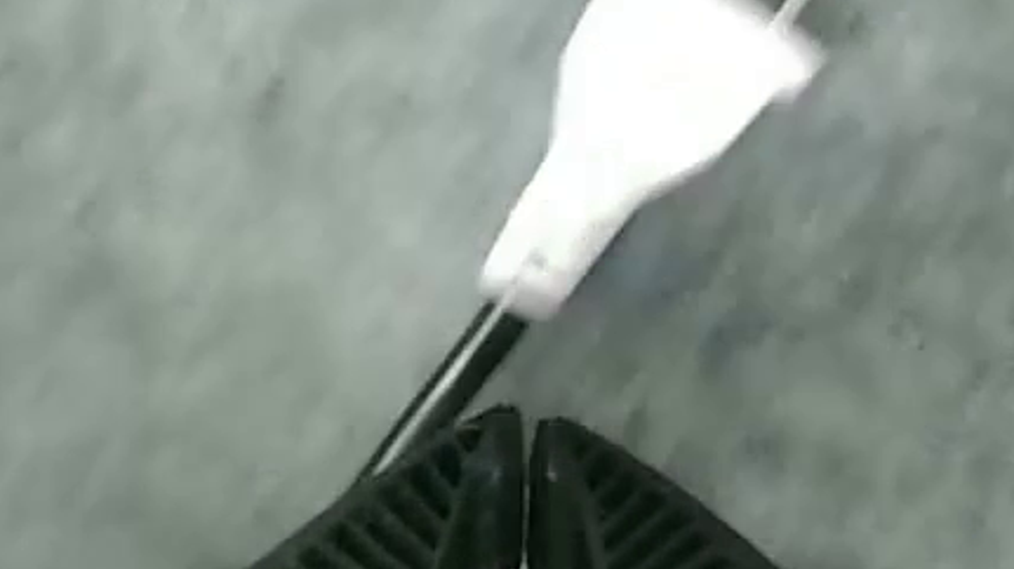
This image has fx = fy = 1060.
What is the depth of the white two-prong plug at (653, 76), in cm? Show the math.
True size ≈ 2.1 cm
Opposite edges: (564, 45), (757, 113)
Apparent size = √((757 − 564)² + (113 − 45)²) = 205 px
Depth = focal length × true size ÷ apparent size = 1060 × 2.1 ÷ 205 = 10.9 cm
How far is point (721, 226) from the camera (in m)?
0.12
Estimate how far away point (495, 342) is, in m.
0.12
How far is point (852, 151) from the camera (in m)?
0.11
